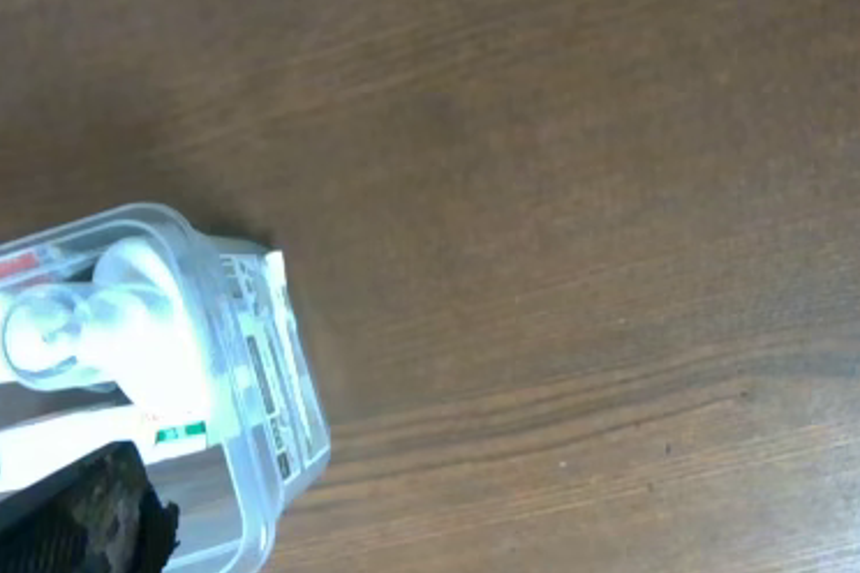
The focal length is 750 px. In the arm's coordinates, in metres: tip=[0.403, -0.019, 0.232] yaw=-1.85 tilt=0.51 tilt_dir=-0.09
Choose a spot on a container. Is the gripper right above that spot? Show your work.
Container: pixel (246, 465)
Going straight down, the gripper lands at: (569, 327)
Offset right in the picture ≈ -0.105 m
Offset up in the picture ≈ -0.040 m
Picture right, in the arm's axes = (cos(yaw), sin(yaw)) = (cos(-1.85), sin(-1.85)) = (-0.276, -0.961)
Picture up, in the arm's axes = (-sin(yaw), cos(yaw)) = (0.961, -0.276)
Move = offset right × picture right + offset up × picture up = -0.105 × (-0.276, -0.961) + (-0.040) × (0.961, -0.276) = (-0.009, 0.112) m
New position = tip + move = (0.403, -0.019) + (-0.009, 0.112) = (0.394, 0.093) m
Distance to move = √((-0.009)² + 0.112²) = 0.112 m
Lined up (within 0.02 m)? 0.112 ≥ 0.02, so no
